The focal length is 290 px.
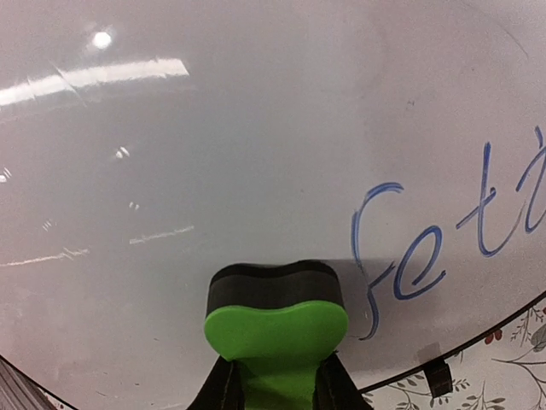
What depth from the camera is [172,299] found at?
9.4 cm

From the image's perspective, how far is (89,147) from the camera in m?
0.070

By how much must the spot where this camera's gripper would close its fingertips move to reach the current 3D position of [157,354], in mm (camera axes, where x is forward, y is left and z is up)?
(15, 52, -13)

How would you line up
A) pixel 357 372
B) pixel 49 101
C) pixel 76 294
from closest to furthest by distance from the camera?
pixel 49 101 < pixel 76 294 < pixel 357 372

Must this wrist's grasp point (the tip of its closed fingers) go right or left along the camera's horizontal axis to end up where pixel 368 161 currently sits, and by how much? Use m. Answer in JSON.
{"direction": "right", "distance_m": 0.025}

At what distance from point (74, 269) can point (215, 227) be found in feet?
0.191

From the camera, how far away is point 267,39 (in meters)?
0.063

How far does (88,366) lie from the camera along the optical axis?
0.121 m

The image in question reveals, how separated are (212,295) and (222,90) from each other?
56 mm

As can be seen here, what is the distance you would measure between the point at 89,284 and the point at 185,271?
4.1 centimetres

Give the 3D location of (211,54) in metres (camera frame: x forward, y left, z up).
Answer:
(0.064, 0.016, 0.037)

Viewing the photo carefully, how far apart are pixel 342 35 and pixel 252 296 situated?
0.071m

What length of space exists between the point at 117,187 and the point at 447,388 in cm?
18.1

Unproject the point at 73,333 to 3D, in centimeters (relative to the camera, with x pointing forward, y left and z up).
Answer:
(10.6, 9.6, -6.2)

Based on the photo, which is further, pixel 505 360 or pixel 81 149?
pixel 505 360

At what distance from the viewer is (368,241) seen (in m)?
0.087

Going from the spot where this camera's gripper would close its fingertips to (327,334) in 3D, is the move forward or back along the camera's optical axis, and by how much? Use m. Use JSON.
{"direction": "back", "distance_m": 0.021}

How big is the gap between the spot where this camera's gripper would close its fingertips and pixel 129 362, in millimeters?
78

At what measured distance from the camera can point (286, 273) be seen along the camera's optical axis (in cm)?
8.3

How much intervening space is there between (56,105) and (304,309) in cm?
8.9

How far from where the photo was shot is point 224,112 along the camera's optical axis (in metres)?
0.070

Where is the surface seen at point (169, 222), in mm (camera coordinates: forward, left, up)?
(80, 30, -5)

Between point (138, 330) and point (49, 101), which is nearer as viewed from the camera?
point (49, 101)

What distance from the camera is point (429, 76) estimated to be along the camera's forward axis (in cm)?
6.8

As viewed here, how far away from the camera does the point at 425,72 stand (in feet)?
0.220

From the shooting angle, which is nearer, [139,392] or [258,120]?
[258,120]

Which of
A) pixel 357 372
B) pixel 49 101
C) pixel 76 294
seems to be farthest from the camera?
pixel 357 372
